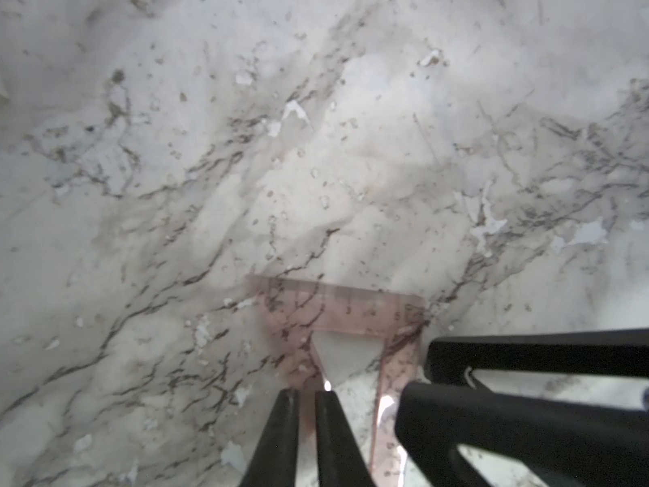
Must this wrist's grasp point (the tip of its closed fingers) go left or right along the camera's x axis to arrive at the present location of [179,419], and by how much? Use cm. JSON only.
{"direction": "left", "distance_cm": 4.0}

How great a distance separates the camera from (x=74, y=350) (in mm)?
77

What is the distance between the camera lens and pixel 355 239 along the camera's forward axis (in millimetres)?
101

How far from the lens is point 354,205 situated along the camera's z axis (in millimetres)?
101

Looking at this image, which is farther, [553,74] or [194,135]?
[553,74]

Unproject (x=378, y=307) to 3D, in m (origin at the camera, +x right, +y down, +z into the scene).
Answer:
(0.020, 0.023, 0.103)

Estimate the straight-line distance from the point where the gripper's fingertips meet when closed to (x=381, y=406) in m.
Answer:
0.030

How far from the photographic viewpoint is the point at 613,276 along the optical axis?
5.25 inches

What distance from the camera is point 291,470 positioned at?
0.210 feet

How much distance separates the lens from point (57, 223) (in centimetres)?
7.6

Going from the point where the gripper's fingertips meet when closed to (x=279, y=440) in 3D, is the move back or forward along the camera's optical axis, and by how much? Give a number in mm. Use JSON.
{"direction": "back", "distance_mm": 26}

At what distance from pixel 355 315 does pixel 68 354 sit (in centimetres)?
9.3

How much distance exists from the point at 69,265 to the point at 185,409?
56 mm

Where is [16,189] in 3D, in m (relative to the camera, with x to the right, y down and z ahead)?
(-0.090, -0.015, 0.073)

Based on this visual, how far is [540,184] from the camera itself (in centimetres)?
12.3

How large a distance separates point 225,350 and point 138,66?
8.9cm

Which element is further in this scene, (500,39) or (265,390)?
(500,39)

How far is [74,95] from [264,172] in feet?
0.197

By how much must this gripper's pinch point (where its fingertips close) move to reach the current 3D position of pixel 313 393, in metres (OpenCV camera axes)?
(0.003, -0.002, 0.002)

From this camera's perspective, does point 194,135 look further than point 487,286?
No

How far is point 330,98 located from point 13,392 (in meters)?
0.132

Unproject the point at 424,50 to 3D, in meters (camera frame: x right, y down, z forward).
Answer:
(0.038, -0.069, 0.108)

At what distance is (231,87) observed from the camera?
9.0cm

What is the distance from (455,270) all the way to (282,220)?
2.78 inches

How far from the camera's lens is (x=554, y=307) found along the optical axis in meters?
0.125
